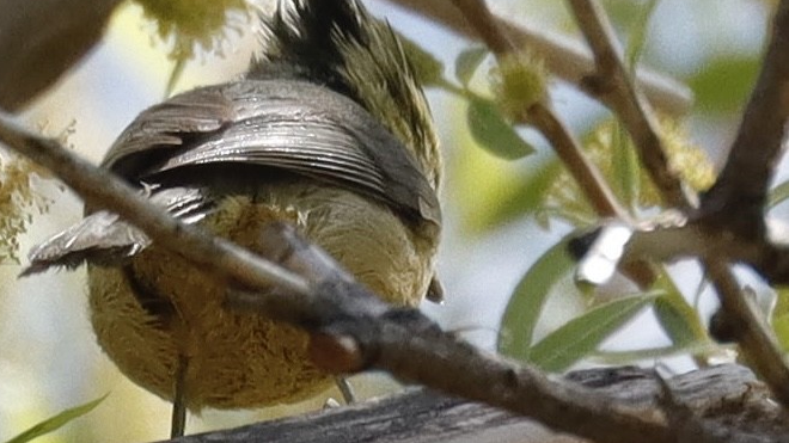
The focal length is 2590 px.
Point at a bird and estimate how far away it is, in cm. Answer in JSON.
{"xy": [257, 173], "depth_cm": 48.3}
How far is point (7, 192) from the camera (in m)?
0.383
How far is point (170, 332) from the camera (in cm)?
48.2
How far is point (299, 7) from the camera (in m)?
0.593
